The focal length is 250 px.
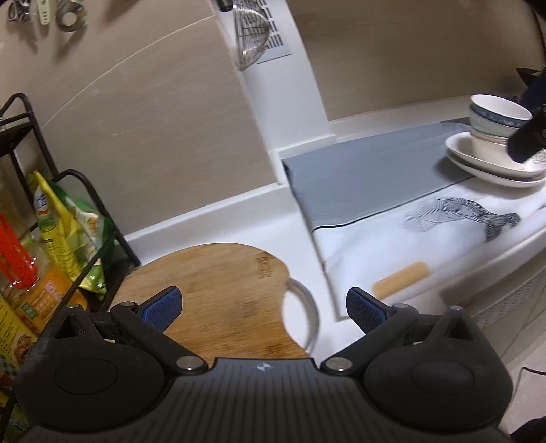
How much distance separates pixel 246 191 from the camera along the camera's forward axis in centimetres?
34.4

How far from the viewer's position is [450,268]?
0.190m

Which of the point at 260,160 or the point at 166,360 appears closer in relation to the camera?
the point at 166,360

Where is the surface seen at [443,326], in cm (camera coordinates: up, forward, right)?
(-3.4, 7.2, 6.0)

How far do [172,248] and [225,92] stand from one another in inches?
9.52

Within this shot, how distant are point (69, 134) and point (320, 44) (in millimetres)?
571

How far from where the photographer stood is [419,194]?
0.865 feet

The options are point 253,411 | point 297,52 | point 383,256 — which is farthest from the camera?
point 297,52

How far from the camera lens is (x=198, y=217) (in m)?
0.356

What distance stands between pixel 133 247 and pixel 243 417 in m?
0.404

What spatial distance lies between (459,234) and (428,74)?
0.605 meters

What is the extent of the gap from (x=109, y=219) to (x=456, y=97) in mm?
908

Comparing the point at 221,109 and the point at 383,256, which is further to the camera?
the point at 221,109

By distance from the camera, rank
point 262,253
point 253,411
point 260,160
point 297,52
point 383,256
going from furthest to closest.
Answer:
point 297,52 → point 260,160 → point 262,253 → point 383,256 → point 253,411

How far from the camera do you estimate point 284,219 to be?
13.10 inches

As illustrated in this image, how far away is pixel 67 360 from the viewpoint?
4.9 cm

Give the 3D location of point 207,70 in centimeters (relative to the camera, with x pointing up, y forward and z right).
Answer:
(18.0, 25.3, -7.2)

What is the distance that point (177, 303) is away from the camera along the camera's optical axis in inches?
4.79

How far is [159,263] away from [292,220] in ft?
0.598

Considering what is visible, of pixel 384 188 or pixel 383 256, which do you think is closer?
pixel 383 256

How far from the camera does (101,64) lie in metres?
0.234

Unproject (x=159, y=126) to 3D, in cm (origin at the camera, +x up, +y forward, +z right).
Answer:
(12.8, 29.3, -14.1)

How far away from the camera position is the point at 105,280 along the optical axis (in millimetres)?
312
